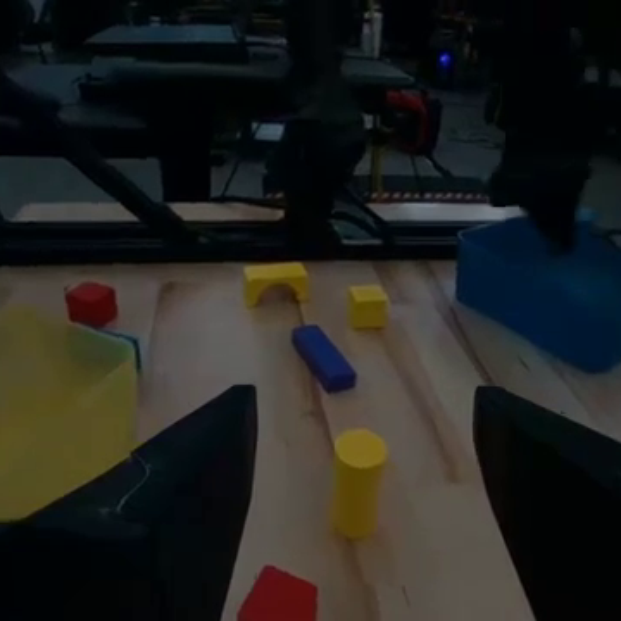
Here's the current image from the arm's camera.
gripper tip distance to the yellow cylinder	206 mm
